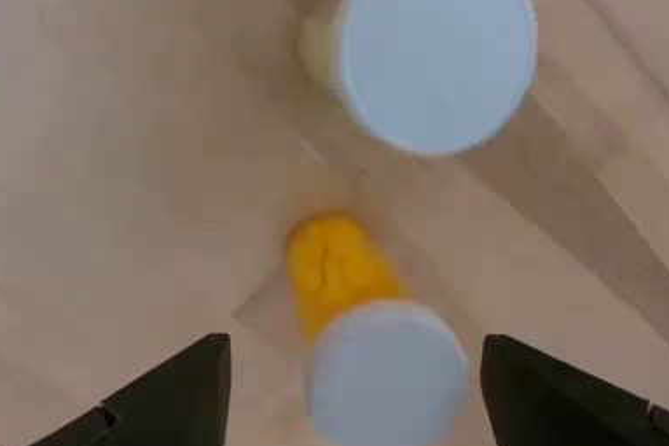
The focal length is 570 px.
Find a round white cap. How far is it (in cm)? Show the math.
Location: (437, 18)
Edge pixels: (336, 48), (535, 48)
Apparent size = 535 − 336 = 199 px
Physical size ≈ 2.6 cm
Distance = focal length × physical size ÷ apparent size = 570 × 2.6 ÷ 199 = 7.4 cm
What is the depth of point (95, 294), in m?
0.140
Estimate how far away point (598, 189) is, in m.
0.147
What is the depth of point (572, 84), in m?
0.137
